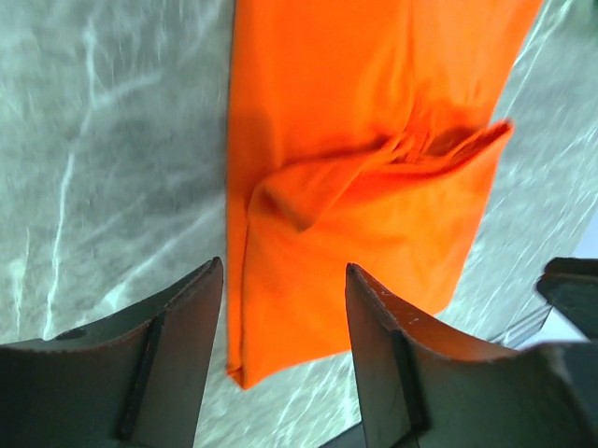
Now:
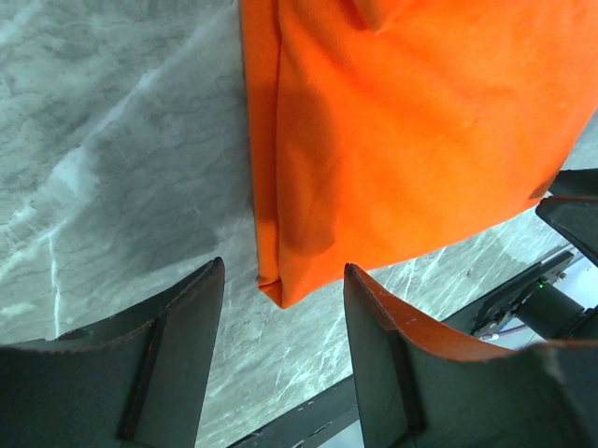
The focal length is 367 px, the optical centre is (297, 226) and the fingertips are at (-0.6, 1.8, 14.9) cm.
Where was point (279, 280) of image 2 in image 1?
[242, 368]
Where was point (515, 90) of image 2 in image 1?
[407, 238]
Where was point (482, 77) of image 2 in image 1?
[381, 234]
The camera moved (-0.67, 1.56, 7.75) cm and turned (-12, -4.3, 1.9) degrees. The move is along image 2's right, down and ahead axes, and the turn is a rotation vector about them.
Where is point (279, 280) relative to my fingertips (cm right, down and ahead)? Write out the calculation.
Match in image 1: (242, 368)
Lens distortion: small
Without the rotation = (242, 368) rotated by (12, 4.3, -1.9) degrees = (275, 286)
Shift in y = 286 - 280 = 6 px, too small to triangulate
Depth by eye: about 18.2 cm
Right of the camera = (x - centre x) * depth / focal length = (279 - 297) * 18.2 / 367 = -0.9 cm
Down from the camera = (y - centre y) * depth / focal length = (280 - 226) * 18.2 / 367 = 2.7 cm
From the fingertips = (right, down, depth) - fingertips = (-0.9, 2.7, 18.2) - (-0.6, 1.8, 14.9) = (-0.3, 0.9, 3.3) cm
Between the fingers? no
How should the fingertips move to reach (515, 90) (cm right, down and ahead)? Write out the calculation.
Match in image 1: (407, 238)
Lens distortion: small
Without the rotation = (407, 238) rotated by (12, 4.3, -1.9) degrees = (439, 155)
Shift in x = 439 - 515 = -76 px
Pixels from centre = 439 - 297 = 142 px
Depth = (focal length * move right - pixels from centre * move ahead) / shift = (367 * (-0.67) - 142 * 7.75) / (-76) = (-245.89 - 1100.5) / (-76) = -1346.39 / (-76) = 17.7 cm
Right of the camera: about 10.6 cm
Down from the camera: about -6.7 cm
From the fingertips = (right, down, depth) - fingertips = (10.6, -6.7, 17.7) - (-0.6, 1.8, 14.9) = (11.2, -8.5, 2.8) cm
Between the fingers? no
